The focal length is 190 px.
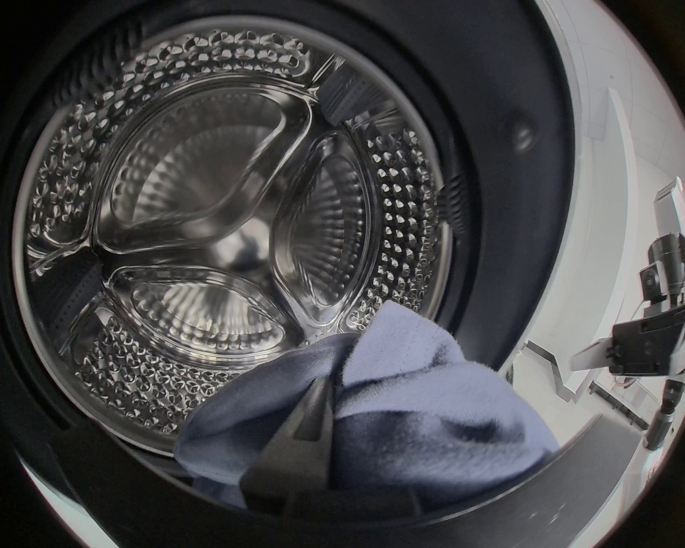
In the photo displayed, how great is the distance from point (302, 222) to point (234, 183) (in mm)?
122

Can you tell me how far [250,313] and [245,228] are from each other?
15.4 cm

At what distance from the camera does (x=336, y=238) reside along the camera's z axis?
0.365 m

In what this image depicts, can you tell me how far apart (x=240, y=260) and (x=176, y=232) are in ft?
0.344

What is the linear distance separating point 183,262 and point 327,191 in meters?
0.259

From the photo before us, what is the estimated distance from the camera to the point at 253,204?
23.7 cm

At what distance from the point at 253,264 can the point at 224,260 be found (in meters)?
0.045

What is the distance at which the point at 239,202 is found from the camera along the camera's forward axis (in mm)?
229

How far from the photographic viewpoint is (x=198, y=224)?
214mm

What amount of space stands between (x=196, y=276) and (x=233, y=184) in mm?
151

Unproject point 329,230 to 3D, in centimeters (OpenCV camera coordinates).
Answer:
(-2.2, -8.1, 34.9)

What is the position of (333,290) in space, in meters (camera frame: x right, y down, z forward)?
(-0.017, 0.039, 0.406)

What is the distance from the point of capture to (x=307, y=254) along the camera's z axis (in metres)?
0.332

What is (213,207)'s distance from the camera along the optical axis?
215 mm

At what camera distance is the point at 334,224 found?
34.8cm

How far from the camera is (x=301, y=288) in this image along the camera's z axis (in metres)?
0.344

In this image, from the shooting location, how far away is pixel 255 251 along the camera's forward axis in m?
0.269

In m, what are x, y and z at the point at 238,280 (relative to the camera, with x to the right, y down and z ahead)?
(-0.166, 0.012, 0.278)
